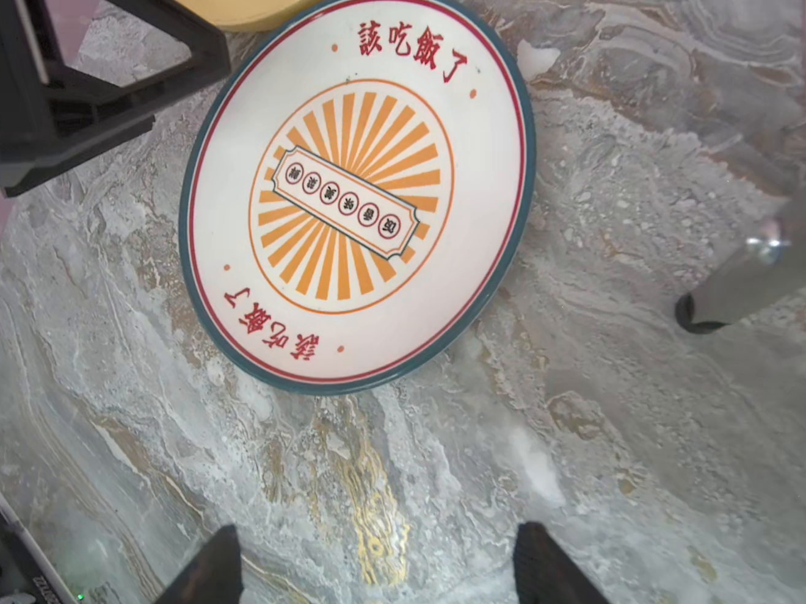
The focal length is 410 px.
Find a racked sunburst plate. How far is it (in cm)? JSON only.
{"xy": [358, 188], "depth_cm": 22.6}
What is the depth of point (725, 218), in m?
0.164
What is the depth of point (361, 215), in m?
0.223
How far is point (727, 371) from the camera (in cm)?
15.7
